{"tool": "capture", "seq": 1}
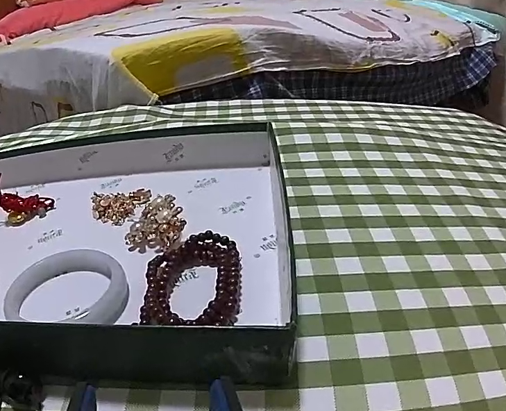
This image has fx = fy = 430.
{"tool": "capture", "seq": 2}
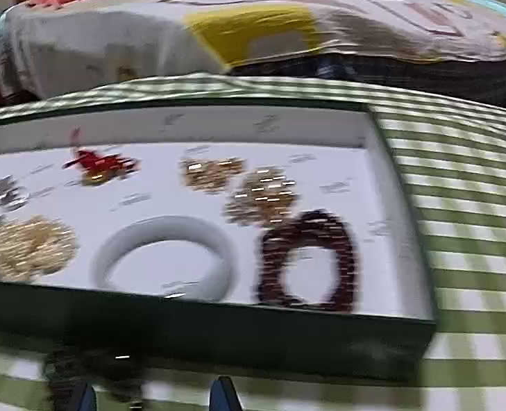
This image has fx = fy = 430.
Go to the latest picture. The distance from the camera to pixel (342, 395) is 0.15 m.
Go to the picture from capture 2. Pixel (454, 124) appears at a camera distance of 0.37 m.
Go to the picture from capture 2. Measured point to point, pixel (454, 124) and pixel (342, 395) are 0.31 m apart.
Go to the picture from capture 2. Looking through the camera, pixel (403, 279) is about 0.19 m away.
